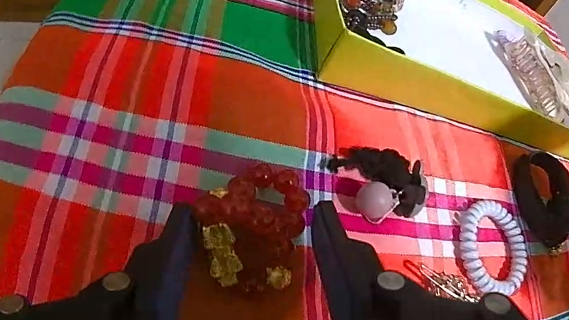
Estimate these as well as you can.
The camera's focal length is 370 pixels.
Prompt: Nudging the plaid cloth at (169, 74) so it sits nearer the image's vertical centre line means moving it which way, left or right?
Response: right

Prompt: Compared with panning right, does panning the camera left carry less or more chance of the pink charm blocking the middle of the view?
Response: less

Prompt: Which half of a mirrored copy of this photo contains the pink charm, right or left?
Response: left

